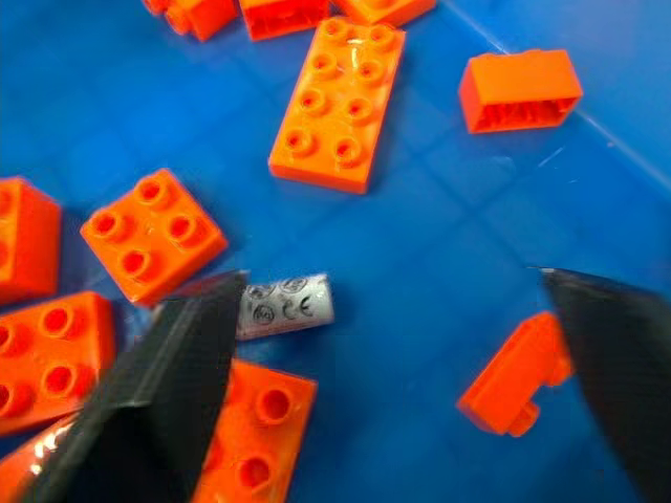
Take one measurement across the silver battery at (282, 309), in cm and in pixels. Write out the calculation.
Actual size ≈ 1.4 cm
Edges: (278, 282), (286, 331)
Size in pixels = sqrt((286 - 278)^2 + (331 - 282)^2) = 50 px
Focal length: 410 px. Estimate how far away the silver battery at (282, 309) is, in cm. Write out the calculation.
Depth = focal length * actual size / size in pixels = 410 * 1.4 / 50 = 11.5 cm
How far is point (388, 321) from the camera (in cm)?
12.3
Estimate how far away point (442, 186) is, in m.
0.14
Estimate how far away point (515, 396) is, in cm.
10.9
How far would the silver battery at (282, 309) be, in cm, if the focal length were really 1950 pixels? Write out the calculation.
Depth = focal length * actual size / size in pixels = 1950 * 1.4 / 50 = 54.6 cm
